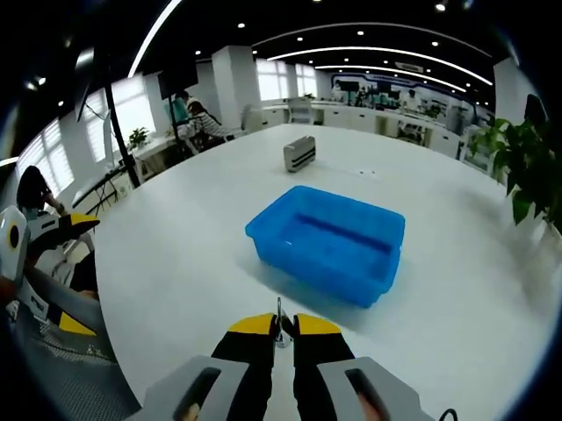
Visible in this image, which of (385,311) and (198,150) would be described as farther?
(198,150)

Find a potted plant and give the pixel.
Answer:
(527, 167)

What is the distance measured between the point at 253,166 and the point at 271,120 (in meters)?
3.052

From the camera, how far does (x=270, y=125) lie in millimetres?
3123

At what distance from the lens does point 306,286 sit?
202mm

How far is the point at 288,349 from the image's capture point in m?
0.147

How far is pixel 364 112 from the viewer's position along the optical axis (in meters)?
1.976

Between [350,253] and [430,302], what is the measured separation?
0.418 feet

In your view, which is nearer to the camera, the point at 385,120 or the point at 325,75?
the point at 385,120

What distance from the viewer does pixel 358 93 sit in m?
4.098

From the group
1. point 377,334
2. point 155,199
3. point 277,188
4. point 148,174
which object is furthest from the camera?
point 148,174

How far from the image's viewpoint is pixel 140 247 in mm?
274

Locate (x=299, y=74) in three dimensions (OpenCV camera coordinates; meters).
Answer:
(0.594, -5.291, 4.942)

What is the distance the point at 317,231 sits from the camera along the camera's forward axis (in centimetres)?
26.8

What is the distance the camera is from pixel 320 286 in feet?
0.629

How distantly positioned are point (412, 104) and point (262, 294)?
553.6 centimetres

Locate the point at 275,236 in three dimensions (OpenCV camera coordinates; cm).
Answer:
(-1.1, 1.7, 26.0)

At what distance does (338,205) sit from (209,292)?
0.204 m
